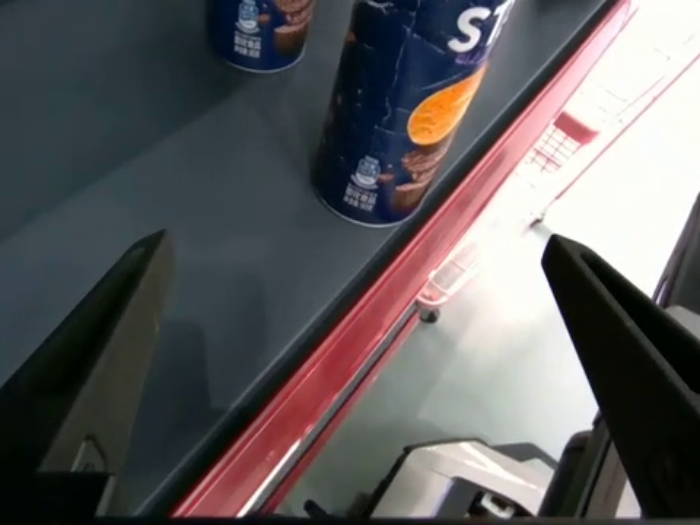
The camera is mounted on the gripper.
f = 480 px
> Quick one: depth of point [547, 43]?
The camera is 37.9 cm from point [547, 43].
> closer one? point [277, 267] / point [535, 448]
Point [277, 267] is the nearer one.
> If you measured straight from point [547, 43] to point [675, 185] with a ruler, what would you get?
Best guess: 176.7 cm.
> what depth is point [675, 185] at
Estimated at 180.7 cm.
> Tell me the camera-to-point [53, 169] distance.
The camera is 23.9 cm from point [53, 169].
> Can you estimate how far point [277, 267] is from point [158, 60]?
~16.4 cm
